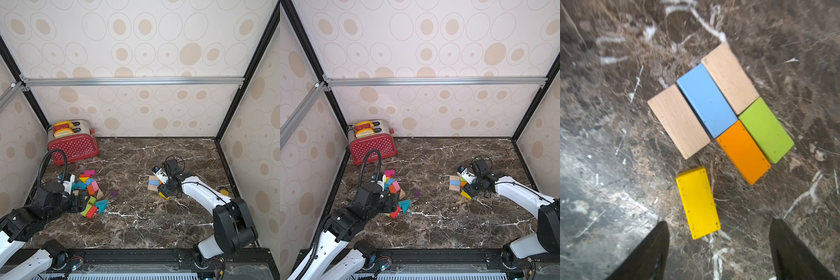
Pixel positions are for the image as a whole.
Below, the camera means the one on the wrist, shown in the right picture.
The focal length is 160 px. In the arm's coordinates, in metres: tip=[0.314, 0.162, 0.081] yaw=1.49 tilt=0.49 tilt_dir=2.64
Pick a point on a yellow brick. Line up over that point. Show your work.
Yellow brick: pixel (697, 202)
Where the gripper would land: (708, 194)
Error right in the picture ≈ -0.010 m
Error up in the picture ≈ -0.007 m
Picture right, in the arm's axes = (cos(yaw), sin(yaw)) = (cos(1.49), sin(1.49)) = (0.081, 0.997)
Picture up, in the arm's axes = (-sin(yaw), cos(yaw)) = (-0.997, 0.081)
Move = error right * picture right + error up * picture up = -0.010 * (0.081, 0.997) + (-0.007) * (-0.997, 0.081) = (0.006, -0.011) m
Target = tip + move = (0.314, 0.162) + (0.006, -0.011) = (0.320, 0.151) m
Distance to move = sqrt(0.006^2 + (-0.011)^2) = 0.013 m
Lined up to begin with (within 0.02 m)? 0.013 < 0.02, so yes
